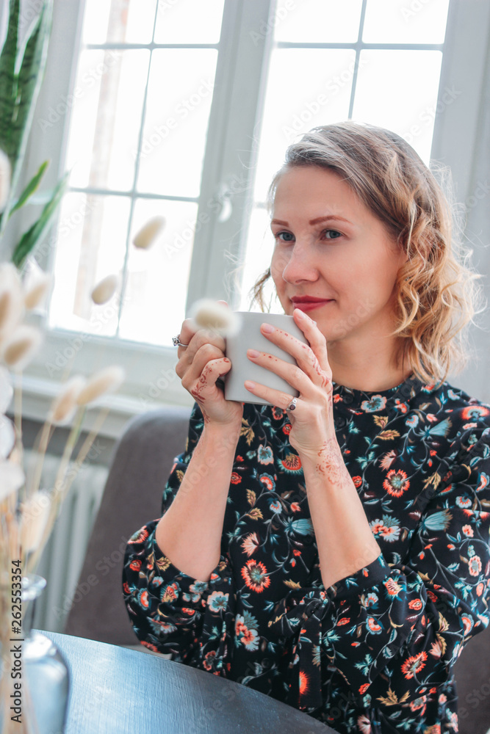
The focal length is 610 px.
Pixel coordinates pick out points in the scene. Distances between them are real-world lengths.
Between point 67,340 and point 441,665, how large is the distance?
1.44 m

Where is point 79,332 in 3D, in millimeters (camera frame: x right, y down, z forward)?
(-517, -109, 1903)

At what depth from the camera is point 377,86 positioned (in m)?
1.52

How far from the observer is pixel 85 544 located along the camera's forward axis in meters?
1.67

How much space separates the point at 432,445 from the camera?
95 cm

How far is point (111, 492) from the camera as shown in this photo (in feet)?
4.30

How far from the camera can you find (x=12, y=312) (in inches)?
11.9

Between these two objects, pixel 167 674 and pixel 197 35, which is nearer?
pixel 167 674

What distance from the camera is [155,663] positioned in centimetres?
72

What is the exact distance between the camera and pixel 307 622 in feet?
2.67

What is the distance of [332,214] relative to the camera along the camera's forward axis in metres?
0.90

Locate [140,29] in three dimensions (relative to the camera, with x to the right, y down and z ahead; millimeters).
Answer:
(-318, -1029, 1854)

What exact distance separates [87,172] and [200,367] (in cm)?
139

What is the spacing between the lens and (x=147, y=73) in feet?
6.03

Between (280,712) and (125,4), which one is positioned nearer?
(280,712)

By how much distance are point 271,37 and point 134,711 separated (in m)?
1.62

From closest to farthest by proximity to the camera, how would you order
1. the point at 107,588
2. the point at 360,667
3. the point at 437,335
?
the point at 360,667, the point at 437,335, the point at 107,588

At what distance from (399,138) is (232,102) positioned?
2.61ft

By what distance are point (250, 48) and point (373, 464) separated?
4.12ft

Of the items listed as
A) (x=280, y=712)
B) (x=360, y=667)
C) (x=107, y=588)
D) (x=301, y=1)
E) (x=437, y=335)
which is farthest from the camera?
(x=301, y=1)

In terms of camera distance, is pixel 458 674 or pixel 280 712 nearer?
pixel 280 712

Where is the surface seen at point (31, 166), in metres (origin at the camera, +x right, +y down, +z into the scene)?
(-0.69, -0.65, 1.97)

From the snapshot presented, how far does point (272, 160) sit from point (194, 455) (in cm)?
105
